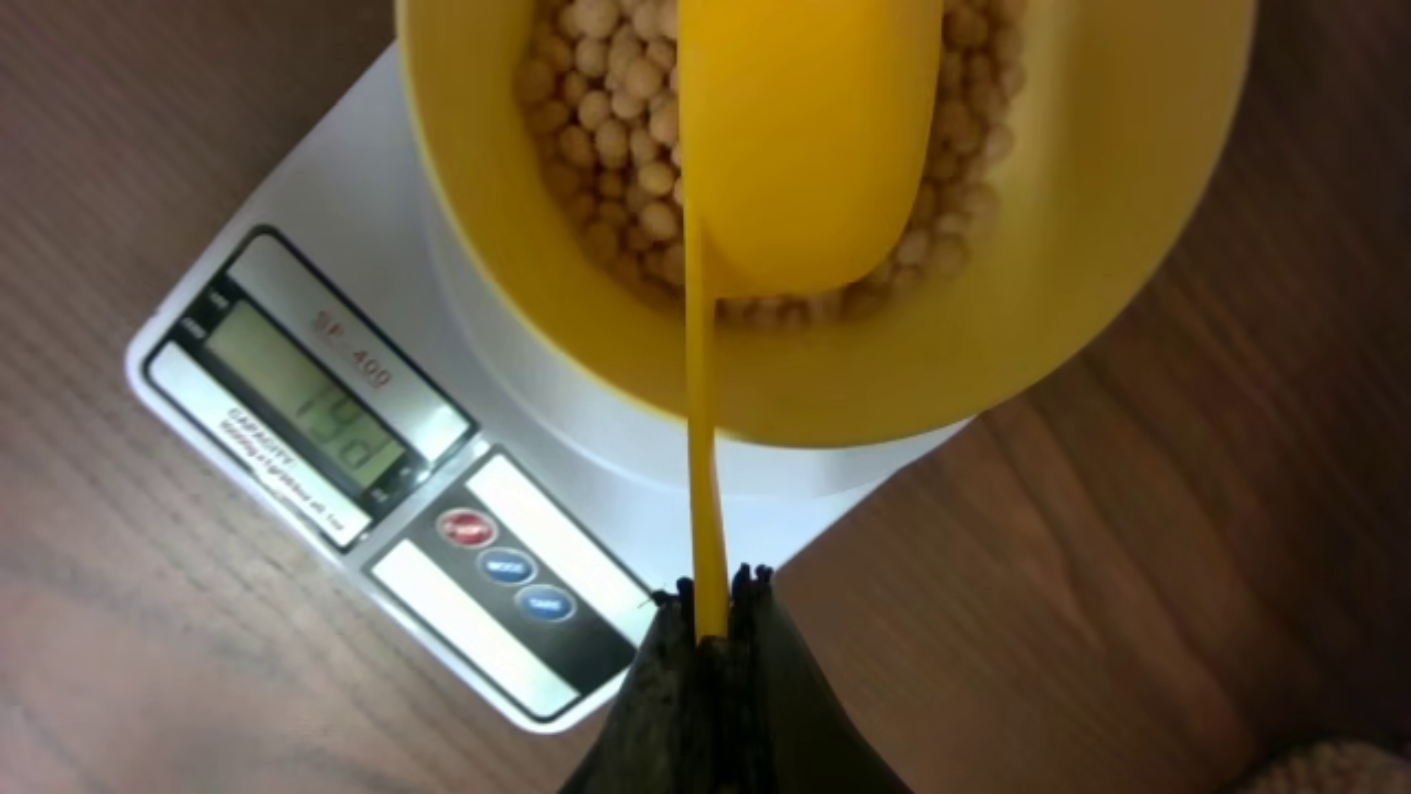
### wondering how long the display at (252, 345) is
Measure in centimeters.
5.1

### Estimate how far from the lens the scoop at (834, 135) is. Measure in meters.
0.100

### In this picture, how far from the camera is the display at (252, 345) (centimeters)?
17.1

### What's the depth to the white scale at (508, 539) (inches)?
7.2

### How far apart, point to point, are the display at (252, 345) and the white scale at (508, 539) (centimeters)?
7.7

